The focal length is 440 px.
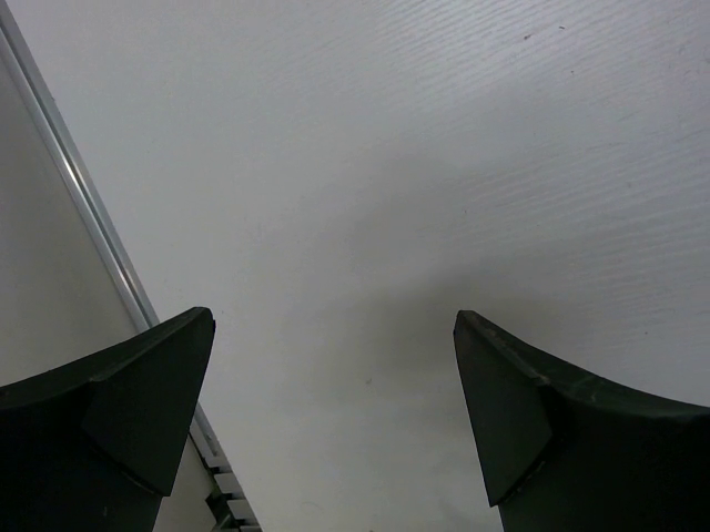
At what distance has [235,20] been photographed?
0.820 ft

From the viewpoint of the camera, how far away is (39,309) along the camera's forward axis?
0.354 meters

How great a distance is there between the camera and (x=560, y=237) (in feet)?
0.742

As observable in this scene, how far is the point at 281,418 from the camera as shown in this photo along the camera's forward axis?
33.2 centimetres

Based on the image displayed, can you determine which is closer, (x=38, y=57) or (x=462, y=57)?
(x=462, y=57)

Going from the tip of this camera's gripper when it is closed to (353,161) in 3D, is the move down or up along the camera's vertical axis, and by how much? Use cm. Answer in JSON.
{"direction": "up", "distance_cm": 8.0}

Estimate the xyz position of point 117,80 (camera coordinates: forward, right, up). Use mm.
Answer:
(290, -154, 128)

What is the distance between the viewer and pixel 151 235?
12.64 inches

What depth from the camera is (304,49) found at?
0.241 meters

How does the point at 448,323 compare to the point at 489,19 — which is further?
the point at 448,323

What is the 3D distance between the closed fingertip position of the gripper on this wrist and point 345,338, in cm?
14.3

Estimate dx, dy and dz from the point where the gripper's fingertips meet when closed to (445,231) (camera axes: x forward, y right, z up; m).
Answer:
(0.096, 0.061, 0.039)

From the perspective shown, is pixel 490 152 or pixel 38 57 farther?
pixel 38 57

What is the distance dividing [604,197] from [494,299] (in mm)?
76

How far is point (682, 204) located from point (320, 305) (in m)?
0.203

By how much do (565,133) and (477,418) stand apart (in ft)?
0.515

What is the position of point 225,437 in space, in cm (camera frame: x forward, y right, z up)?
(36.0, -10.0, -13.9)

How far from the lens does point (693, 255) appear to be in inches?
8.19

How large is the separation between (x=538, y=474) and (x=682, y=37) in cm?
20.4

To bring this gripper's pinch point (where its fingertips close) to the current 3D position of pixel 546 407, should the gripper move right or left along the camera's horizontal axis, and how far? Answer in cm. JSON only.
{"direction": "right", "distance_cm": 4.2}

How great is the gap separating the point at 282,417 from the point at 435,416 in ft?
0.387

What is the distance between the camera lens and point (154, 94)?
28.3 cm

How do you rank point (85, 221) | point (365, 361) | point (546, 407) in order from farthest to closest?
1. point (85, 221)
2. point (365, 361)
3. point (546, 407)

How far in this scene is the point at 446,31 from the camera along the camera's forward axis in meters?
0.215

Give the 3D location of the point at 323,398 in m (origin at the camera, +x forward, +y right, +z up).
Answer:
(0.311, -0.017, -0.092)

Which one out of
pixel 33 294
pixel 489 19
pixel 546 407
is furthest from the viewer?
pixel 33 294

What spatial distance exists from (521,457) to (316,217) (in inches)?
7.93
